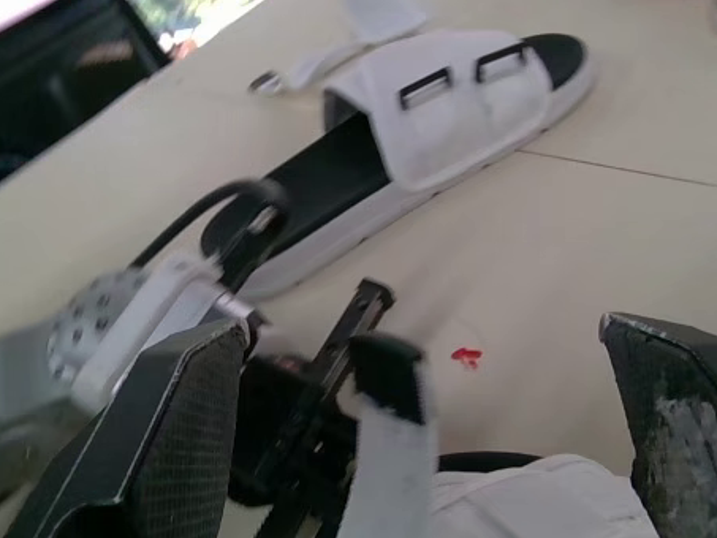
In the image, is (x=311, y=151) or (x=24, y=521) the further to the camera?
(x=311, y=151)

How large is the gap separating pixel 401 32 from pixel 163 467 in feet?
1.283

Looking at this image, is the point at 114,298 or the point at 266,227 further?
the point at 114,298

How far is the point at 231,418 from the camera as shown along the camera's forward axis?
0.097m

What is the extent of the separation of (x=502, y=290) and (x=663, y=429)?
21.4cm

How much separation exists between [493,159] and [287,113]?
0.221 m

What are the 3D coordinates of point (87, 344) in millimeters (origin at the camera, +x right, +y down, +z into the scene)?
(-104, 29, 239)

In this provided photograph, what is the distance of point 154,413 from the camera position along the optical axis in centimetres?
6.9

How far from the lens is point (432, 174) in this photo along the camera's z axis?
0.348 metres

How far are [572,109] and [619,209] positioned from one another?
0.324 ft

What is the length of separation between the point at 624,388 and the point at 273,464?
122 mm

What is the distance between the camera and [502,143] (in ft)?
1.148

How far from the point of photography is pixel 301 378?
20.1 cm

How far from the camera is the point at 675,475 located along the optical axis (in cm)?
7.6

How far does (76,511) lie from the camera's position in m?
0.058

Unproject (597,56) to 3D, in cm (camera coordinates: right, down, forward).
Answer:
(15.8, -14.0, 40.7)

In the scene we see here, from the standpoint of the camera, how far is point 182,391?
75mm

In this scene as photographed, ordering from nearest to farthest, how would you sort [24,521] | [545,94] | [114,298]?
[24,521], [114,298], [545,94]

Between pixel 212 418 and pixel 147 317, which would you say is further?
pixel 147 317

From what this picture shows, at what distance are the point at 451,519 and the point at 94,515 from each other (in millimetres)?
110

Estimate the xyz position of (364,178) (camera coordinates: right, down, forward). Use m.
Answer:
(0.004, -0.052, 0.362)

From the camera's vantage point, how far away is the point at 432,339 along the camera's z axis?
285mm

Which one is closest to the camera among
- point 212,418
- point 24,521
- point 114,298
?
point 24,521
